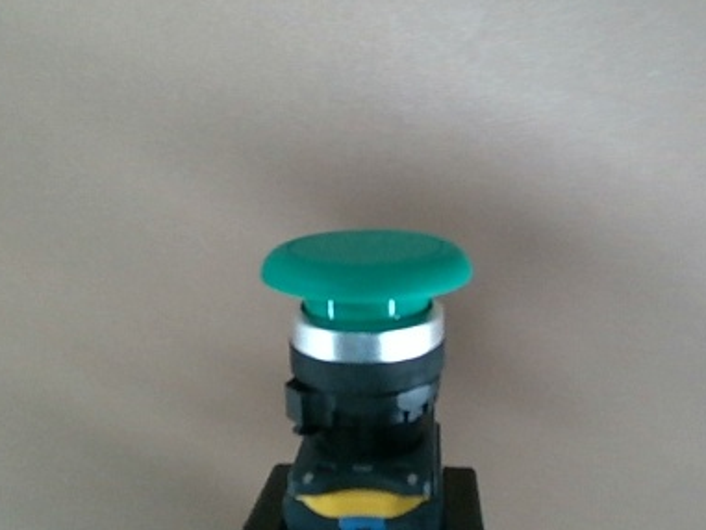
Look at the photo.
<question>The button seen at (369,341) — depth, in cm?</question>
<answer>12.2</answer>
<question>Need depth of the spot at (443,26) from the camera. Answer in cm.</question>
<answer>24.8</answer>
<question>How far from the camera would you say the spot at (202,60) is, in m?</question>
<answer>0.264</answer>
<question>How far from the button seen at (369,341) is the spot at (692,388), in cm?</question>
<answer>18.9</answer>
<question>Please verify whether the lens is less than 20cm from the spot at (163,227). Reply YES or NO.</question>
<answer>NO.</answer>
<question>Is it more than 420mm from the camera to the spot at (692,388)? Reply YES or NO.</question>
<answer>NO.</answer>
